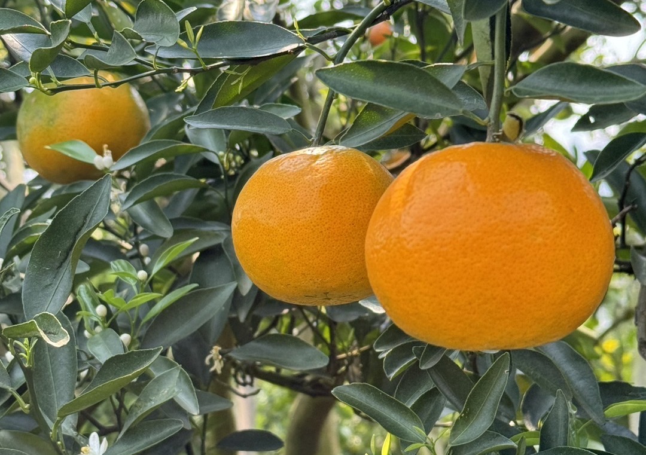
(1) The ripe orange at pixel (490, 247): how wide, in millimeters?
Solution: 84 mm.
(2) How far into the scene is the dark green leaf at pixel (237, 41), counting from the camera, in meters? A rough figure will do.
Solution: 0.44 m.
